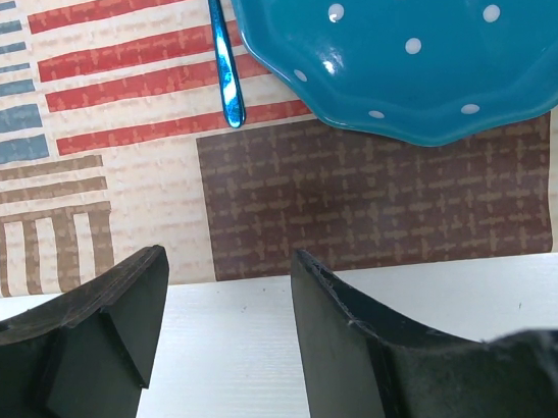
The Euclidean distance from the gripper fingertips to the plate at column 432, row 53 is 143 mm.
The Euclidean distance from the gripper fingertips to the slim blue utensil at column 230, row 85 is 105 mm.
